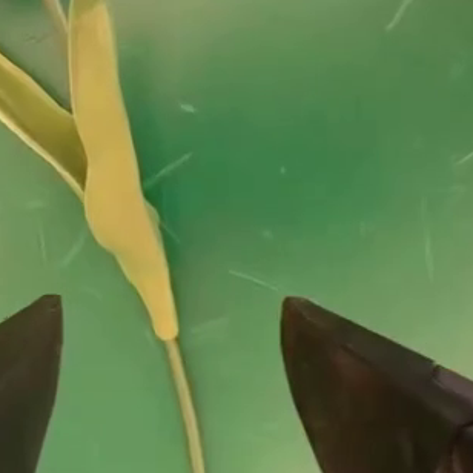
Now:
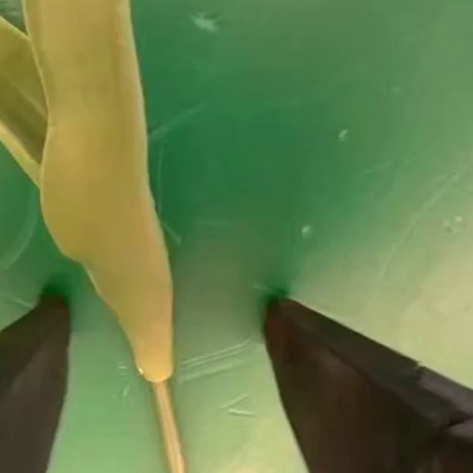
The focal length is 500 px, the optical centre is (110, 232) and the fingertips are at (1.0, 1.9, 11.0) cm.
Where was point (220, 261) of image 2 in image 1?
[211, 255]
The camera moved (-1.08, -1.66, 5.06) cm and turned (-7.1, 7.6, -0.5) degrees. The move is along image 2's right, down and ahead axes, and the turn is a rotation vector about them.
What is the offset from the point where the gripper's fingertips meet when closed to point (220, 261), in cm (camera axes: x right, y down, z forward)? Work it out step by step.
In image 1: (211, 255)
Lens distortion: small
Without the rotation = (211, 255) rotated by (7.1, -7.6, 0.5) degrees = (143, 194)
Disparity in x = 143 - 220 = -77 px
Pixels from centre = 143 - 110 = 33 px
Depth = (focal length × move right - pixels from centre × move ahead) / disparity = (500 × (-1.08) - 33 × 5.06) / (-77) = (-540 - 166.98) / (-77) = -706.98 / (-77) = 9.2 cm
Right of the camera = (x - centre x) × depth / focal length = (220 - 110) × 9.2 / 500 = 2.0 cm
Down from the camera = (y - centre y) × depth / focal length = (261 - 232) × 9.2 / 500 = 0.5 cm
From the fingertips = (right, down, depth) - fingertips = (2.0, 0.5, 9.2) - (1.0, 1.9, 11.0) = (1.0, -1.4, -1.8) cm
Would the fingertips close on that exact spot? no
